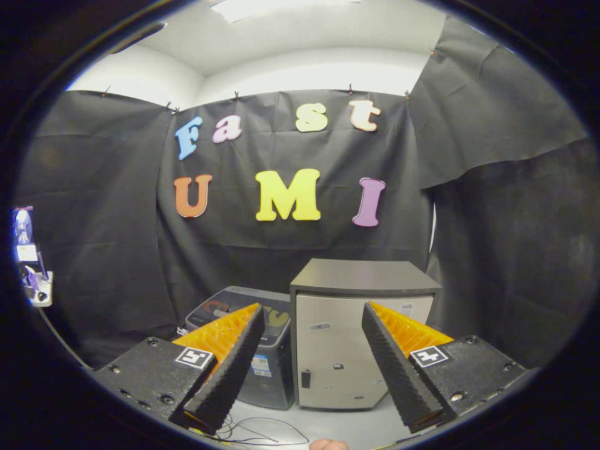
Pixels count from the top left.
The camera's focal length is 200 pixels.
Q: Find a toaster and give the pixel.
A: no toaster in this image
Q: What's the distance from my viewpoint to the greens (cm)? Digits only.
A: not visible
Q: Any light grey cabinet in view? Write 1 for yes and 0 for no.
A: 1
